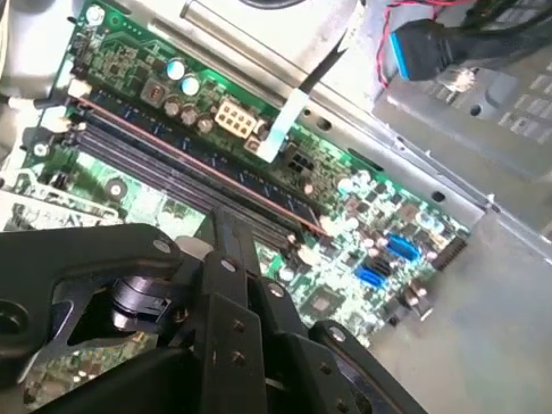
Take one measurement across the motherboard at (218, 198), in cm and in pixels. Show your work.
Real size ~ 24.5 cm
Endpoints: (43, 112), (431, 304)
Apparent size = sqrt((431 - 43)**2 + (304 - 112)**2) = 433 px
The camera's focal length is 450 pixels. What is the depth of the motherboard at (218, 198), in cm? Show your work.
Distance from the camera = focal length * real size / apparent size = 450 * 24.5 / 433 = 25.5 cm
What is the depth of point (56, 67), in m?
0.224
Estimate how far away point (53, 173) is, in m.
0.239
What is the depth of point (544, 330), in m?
0.205
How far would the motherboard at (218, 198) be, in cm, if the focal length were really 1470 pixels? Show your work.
Distance from the camera = focal length * real size / apparent size = 1470 * 24.5 / 433 = 83.2 cm
